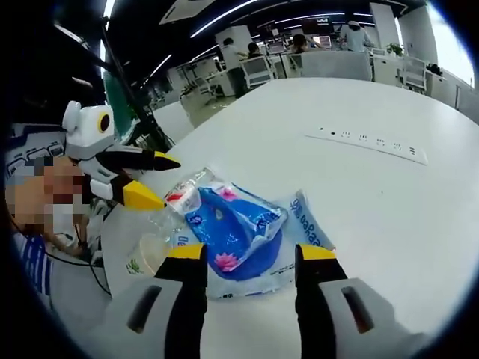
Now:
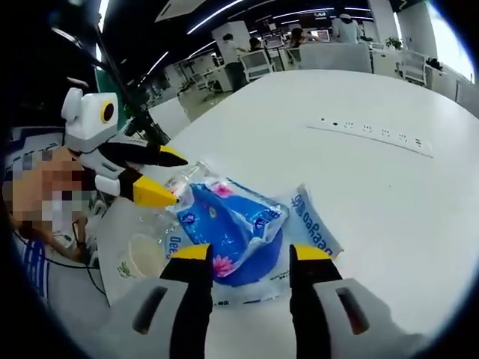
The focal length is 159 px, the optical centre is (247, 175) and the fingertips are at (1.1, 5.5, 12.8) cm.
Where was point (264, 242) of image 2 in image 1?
[266, 240]
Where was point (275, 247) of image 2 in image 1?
[275, 245]
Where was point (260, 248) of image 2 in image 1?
[262, 245]
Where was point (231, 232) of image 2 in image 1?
[236, 231]
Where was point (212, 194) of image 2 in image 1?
[219, 197]
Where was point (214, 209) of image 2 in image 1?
[220, 211]
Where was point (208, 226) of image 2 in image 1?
[214, 227]
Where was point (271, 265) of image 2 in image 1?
[271, 261]
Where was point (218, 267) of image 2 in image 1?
[224, 263]
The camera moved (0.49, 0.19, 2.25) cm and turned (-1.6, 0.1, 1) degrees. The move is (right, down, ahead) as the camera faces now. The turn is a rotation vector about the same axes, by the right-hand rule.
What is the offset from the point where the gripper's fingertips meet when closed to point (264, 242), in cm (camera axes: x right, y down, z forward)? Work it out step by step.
Match in image 1: (266, 240)
Lens distortion: small
Corrected for the turn = (266, 240) rotated by (1.6, -0.1, -1) degrees = (267, 235)
Parallax in y = 235 − 242 = -7 px, too small to triangulate
Estimated depth ≈ 13.5 cm
Right of the camera ≈ 1.6 cm
Down from the camera ≈ 6.2 cm
From the fingertips = (right, down, depth) − fingertips = (1.6, 6.2, 13.5) − (1.1, 5.5, 12.8) = (0.5, 0.7, 0.7) cm
Is that point where the fingertips would close? maybe
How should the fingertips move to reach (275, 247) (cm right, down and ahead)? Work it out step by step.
Match in image 1: (275, 245)
Lens distortion: small
Corrected for the turn = (275, 245) rotated by (1.6, -0.1, -1) degrees = (276, 239)
Parallax in y = 239 − 247 = -8 px, too small to triangulate
Estimated depth ≈ 15.6 cm
Right of the camera ≈ 3.0 cm
Down from the camera ≈ 7.7 cm
From the fingertips = (right, down, depth) − fingertips = (3.0, 7.7, 15.6) − (1.1, 5.5, 12.8) = (1.9, 2.2, 2.8) cm
Is that point where the fingertips would close? no
